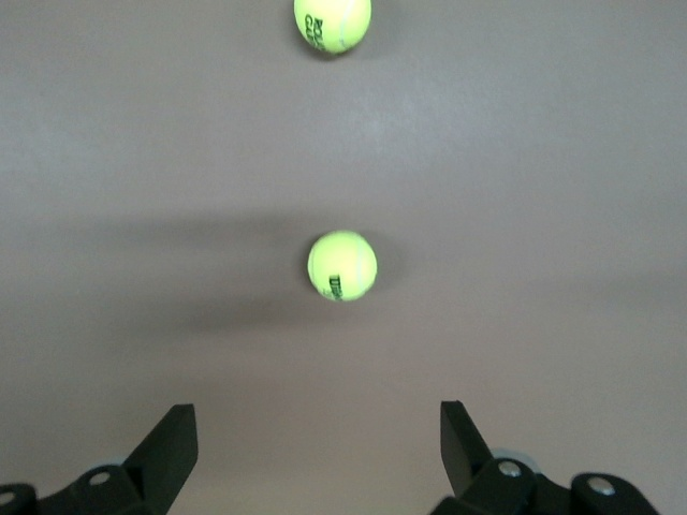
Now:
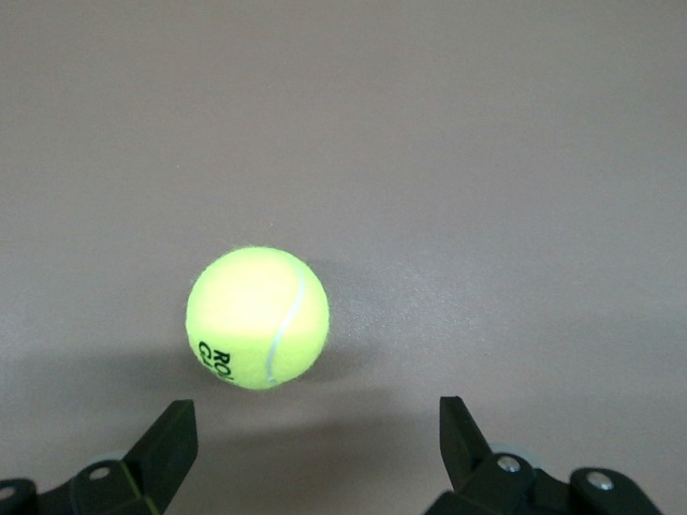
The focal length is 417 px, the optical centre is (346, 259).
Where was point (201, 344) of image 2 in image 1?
[306, 17]
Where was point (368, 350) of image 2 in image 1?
[391, 40]
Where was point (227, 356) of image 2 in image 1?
[320, 22]
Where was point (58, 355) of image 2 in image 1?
[217, 39]
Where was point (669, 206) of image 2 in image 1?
out of view
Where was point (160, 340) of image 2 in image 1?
[272, 31]
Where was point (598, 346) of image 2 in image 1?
[529, 43]
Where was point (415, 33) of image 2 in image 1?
out of view
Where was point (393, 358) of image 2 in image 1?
[405, 46]
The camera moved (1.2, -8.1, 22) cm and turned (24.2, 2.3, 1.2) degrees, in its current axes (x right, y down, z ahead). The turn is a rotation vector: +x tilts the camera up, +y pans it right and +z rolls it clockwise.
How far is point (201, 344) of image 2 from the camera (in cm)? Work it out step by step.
Same point in image 1: (306, 17)
Lens distortion: small
With the camera's turn undone = (306, 17) rotated by (-24.2, -2.3, -1.2) degrees = (292, 216)
Disparity in y = 216 − 344 = -128 px
Pixels from centre = 216 − 259 = -43 px
Depth = (focal length × move down − pixels from centre × move ahead) / disparity = (417 × (-8.1) − (-43) × 22) / (-128) = (-3377.7 − (-946)) / (-128) = -2431.7 / (-128) = 19.0 cm
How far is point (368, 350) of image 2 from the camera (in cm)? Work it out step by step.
Same point in image 1: (391, 40)
Lens distortion: small
With the camera's turn undone = (391, 40) rotated by (-24.2, -2.3, -1.2) degrees = (367, 233)
Disparity in y = 233 − 350 = -117 px
Pixels from centre = 233 − 259 = -26 px
Depth = (focal length × move down − pixels from centre × move ahead) / disparity = (417 × (-8.1) − (-26) × 22) / (-117) = (-3377.7 − (-572)) / (-117) = -2805.7 / (-117) = 24.0 cm
